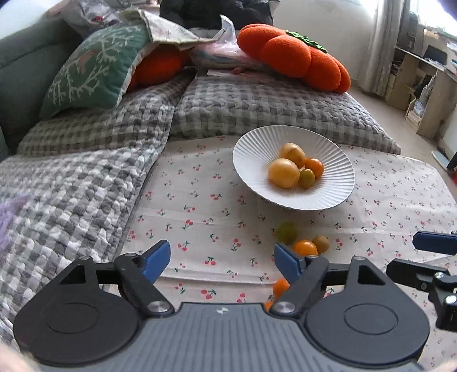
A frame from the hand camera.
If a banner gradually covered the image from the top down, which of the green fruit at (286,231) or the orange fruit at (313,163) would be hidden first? the orange fruit
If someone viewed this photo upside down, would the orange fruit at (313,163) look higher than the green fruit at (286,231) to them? no
